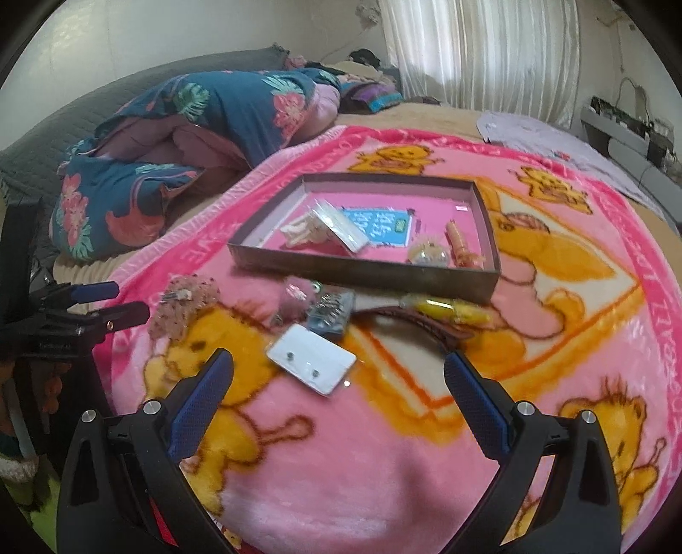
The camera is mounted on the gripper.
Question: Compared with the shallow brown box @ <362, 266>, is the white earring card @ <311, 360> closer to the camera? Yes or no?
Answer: Yes.

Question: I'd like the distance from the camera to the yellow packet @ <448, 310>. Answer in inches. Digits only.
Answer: 7.8

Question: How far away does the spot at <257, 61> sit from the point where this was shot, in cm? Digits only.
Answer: 134.7

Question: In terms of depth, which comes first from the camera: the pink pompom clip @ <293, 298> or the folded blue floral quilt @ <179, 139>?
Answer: pink pompom clip

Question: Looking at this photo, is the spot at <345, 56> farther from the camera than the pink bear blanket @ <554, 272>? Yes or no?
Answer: Yes.

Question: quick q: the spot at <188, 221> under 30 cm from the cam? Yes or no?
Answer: No.

